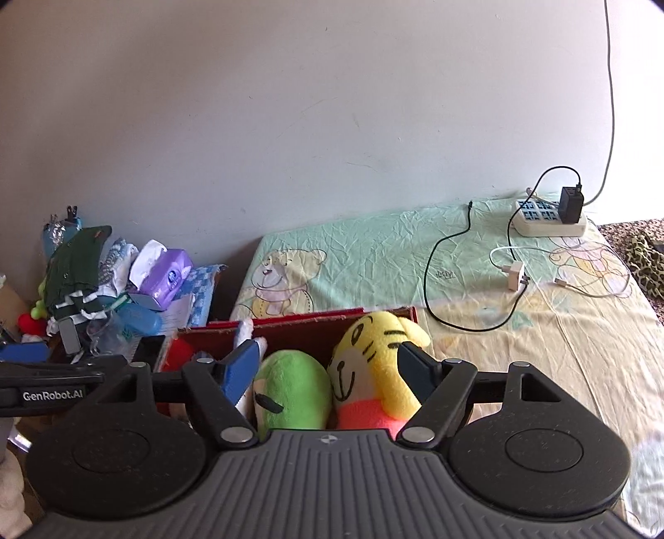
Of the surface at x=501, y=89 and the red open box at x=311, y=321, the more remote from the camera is the surface at x=501, y=89.
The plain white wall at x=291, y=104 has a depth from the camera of five hundred thirty-one millimetres.
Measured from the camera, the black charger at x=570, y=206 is four hundred thirty-four millimetres away.
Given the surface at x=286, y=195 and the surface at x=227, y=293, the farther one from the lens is the surface at x=227, y=293.
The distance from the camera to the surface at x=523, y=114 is four hundred ninety-five millimetres.
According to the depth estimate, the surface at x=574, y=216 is four hundred forty-five millimetres from the camera.
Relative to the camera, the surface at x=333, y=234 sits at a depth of six hundred sixty-two millimetres.
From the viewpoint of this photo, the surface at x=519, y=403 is sixty-one millimetres away.
